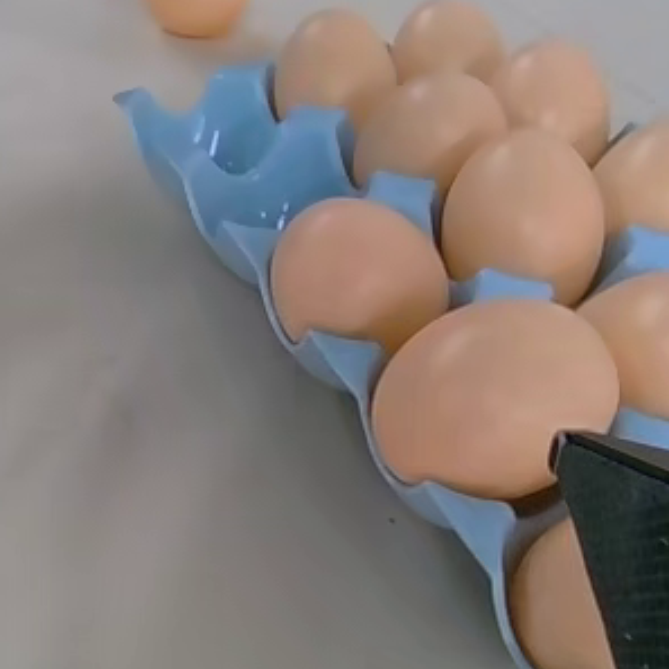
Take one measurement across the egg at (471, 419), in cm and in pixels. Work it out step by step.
Physical size ~ 5.0 cm
Opposite edges: (408, 483), (575, 316)
Apparent size = sqrt((575 - 408)**2 + (483 - 316)**2) = 236 px
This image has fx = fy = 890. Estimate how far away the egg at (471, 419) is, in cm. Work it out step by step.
Depth = focal length * physical size / apparent size = 890 * 5.0 / 236 = 18.9 cm
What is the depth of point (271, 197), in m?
0.230
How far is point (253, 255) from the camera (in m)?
0.221
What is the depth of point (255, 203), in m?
0.229
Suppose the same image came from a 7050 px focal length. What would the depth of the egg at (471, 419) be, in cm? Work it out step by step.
Depth = focal length * physical size / apparent size = 7050 * 5.0 / 236 = 149.4 cm
